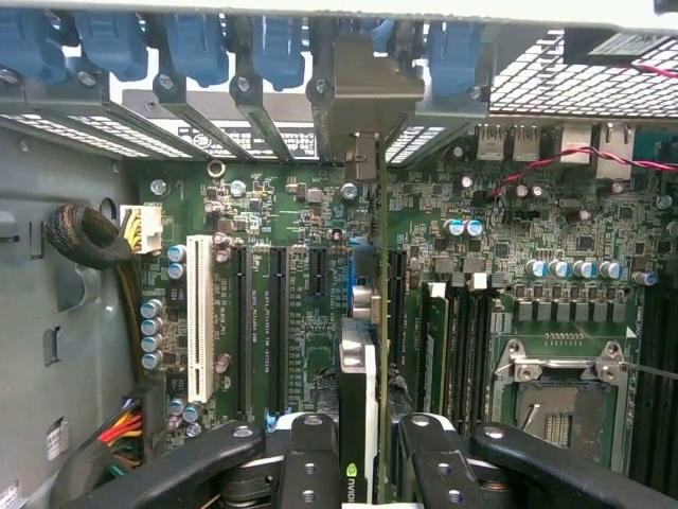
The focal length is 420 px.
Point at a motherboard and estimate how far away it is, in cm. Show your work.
Position in the image: (519, 283)
Edge pixels: (143, 284), (642, 309)
Size in the image = √((642 - 143)² + (309 - 284)²) = 500 px
Real size ≈ 27.2 cm
Distance from the camera = focal length · real size / size in the image = 420 · 27.2 / 500 = 22.8 cm
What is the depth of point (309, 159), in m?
0.21
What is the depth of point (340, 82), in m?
0.10
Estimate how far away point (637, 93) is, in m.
0.15
